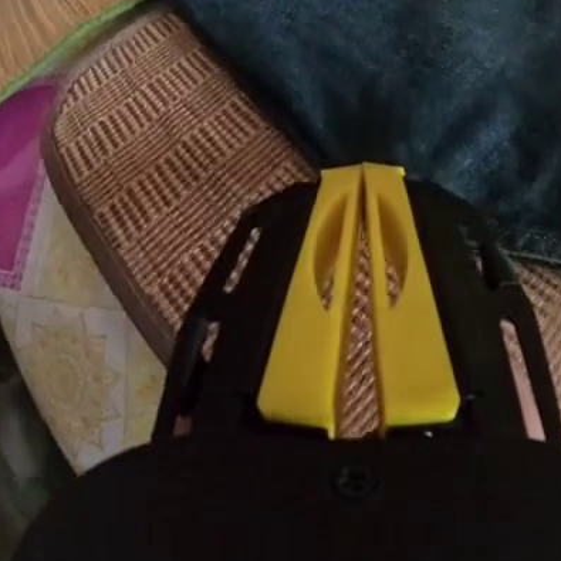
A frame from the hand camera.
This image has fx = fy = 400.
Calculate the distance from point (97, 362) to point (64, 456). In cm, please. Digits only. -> 9
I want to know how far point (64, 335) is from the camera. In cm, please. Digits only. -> 34
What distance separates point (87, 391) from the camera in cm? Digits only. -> 33
